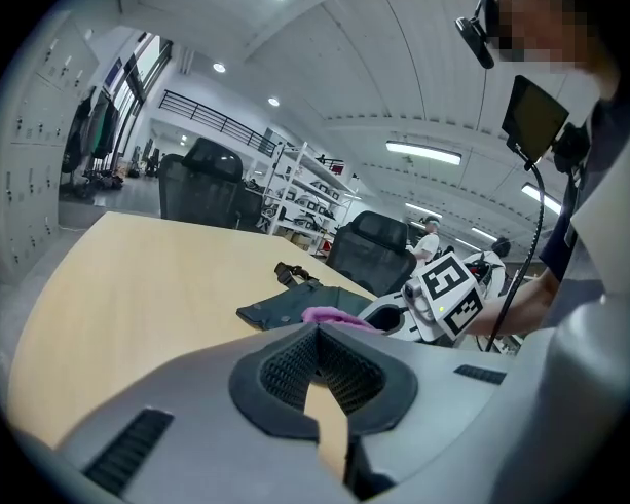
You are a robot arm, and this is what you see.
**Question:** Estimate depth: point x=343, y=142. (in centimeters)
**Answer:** 308.9

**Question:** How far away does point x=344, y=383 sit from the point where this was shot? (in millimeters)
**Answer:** 76

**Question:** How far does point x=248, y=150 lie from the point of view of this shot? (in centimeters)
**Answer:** 333.1

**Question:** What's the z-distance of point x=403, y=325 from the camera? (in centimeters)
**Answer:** 18.5

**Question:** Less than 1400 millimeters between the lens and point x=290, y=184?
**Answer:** No.

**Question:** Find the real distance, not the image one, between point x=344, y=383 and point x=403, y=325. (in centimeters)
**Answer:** 15.2

